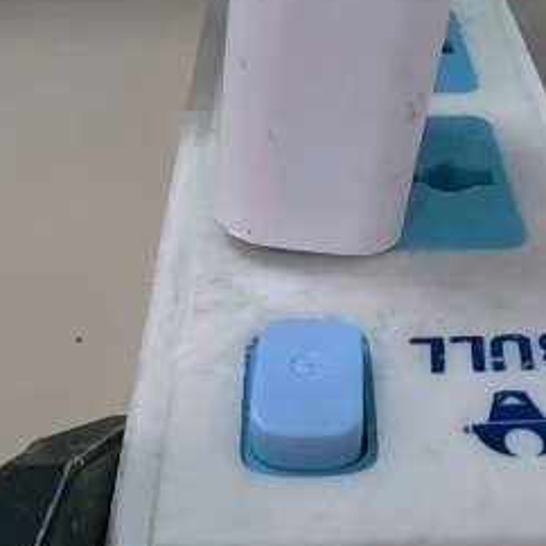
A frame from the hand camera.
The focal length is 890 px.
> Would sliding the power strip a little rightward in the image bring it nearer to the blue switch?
no
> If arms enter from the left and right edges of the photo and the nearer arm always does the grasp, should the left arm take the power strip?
no
